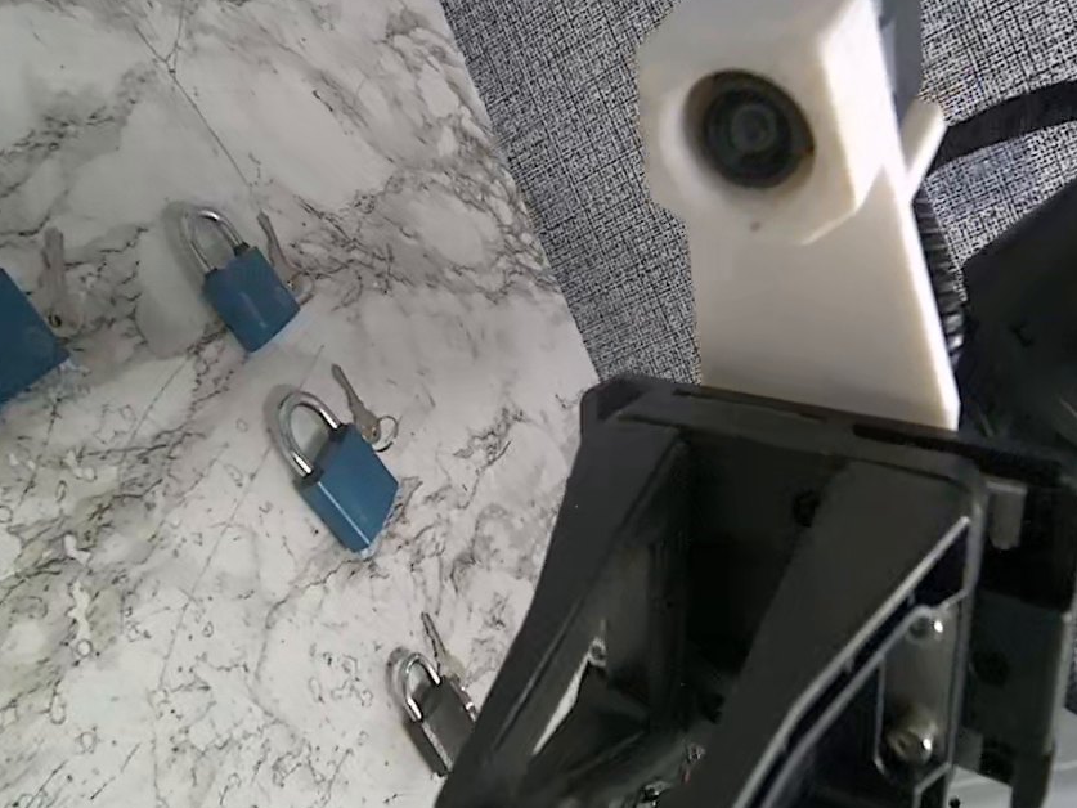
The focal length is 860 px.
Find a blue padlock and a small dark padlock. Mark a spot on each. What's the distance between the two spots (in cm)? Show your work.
Blue padlock: pixel (247, 291), depth ≈ 38.2 cm
Small dark padlock: pixel (436, 709), depth ≈ 39.8 cm
Offset in the image plane ≈ 19.6 cm
Depth offset = 39.8 - 38.2 = 1.6 cm
Straight-line distance = √(offset in the image plane² + depth offset²) = √(19.6² + 1.6²) = 19.7 cm
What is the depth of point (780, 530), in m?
0.161
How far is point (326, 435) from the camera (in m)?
0.412
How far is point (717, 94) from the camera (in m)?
0.129
